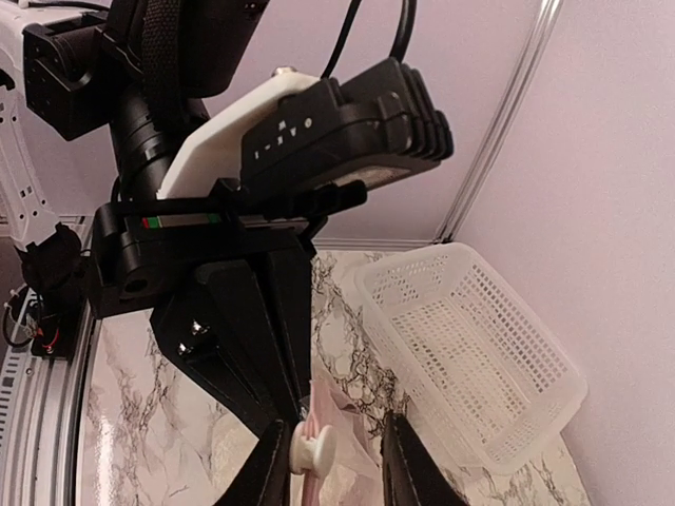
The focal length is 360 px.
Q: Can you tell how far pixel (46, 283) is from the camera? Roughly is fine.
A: Approximately 0.36 metres.
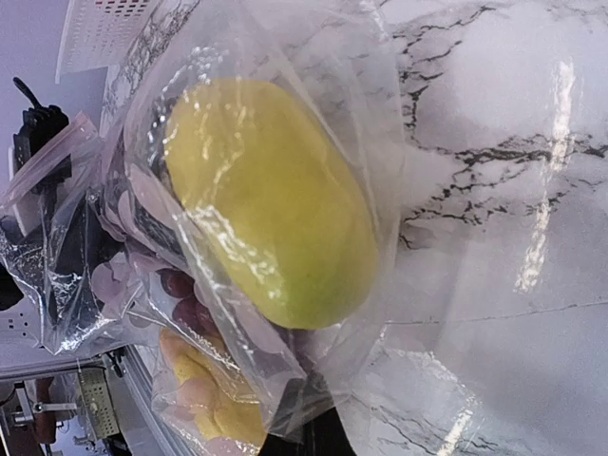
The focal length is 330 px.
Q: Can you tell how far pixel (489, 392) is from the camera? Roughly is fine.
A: Approximately 0.08 metres.
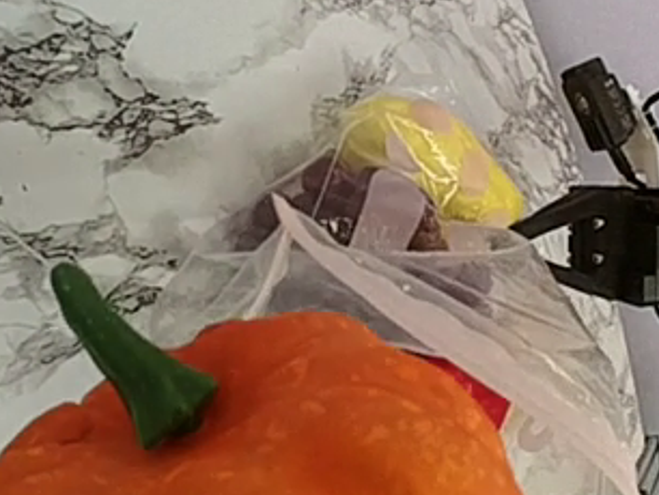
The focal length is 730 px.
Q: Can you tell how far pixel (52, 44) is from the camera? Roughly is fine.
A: Approximately 0.26 metres.
